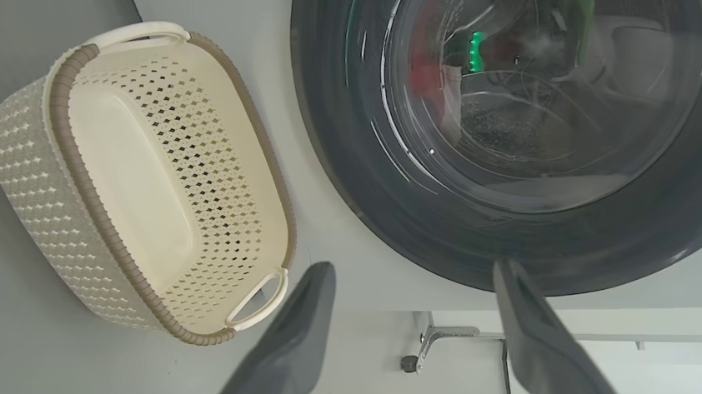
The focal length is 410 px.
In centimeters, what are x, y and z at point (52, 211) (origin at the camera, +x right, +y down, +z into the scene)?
(-23.5, 1.3, 35.0)

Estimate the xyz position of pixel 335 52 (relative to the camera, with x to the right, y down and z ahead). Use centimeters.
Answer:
(-1.4, -14.3, 42.3)

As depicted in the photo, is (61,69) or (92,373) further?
(92,373)

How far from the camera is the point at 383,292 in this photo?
20.95 inches

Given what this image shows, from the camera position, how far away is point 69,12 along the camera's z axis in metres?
0.512

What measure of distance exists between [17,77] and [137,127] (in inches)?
4.51

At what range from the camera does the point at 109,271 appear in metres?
0.355

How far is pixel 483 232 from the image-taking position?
0.457m

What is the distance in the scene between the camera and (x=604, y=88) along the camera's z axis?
39.6 cm

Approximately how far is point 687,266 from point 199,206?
1.863 feet

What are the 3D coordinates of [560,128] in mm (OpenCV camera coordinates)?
(231, -76, 432)

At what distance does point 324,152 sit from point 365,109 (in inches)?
2.80

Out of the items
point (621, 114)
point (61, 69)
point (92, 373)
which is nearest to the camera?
point (61, 69)

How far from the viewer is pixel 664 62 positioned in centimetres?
35.6

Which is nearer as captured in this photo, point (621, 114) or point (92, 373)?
point (621, 114)

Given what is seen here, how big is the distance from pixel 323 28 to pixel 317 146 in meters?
0.113

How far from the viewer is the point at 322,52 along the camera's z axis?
0.417m

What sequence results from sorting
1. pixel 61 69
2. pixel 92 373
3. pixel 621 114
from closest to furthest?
pixel 61 69, pixel 621 114, pixel 92 373

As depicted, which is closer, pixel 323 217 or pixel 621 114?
pixel 621 114

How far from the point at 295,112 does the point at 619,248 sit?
37.8 cm

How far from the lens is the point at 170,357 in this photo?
55.7 cm

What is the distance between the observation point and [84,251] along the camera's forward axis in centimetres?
35.8

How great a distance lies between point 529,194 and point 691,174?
15.8cm
